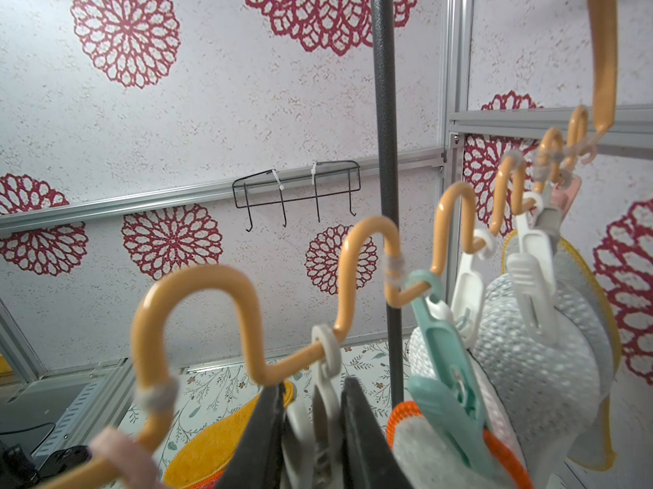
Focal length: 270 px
The distance separating the spot at <376, 407> and the pale clothespin at <322, 406> is roughly 48.5 centimetres.
The pale clothespin at <322, 406> lies at roughly 8.5 centimetres from the camera.
Judging by eye, the spot at <396, 167> is 24.4 centimetres from the camera.
The camera depth at the spot at <525, 17> is 37.0 centimetres.
The distance from the camera to the spot at <273, 175> is 53.0 centimetres.
Judging by eye, the spot at <619, 234> is 30.7 centimetres from the camera.
The distance between the camera and the spot at <376, 407> comes out to 50.4 centimetres.
Of the spot at <549, 76> and the spot at <72, 22>, the camera is farther from the spot at <72, 22>.
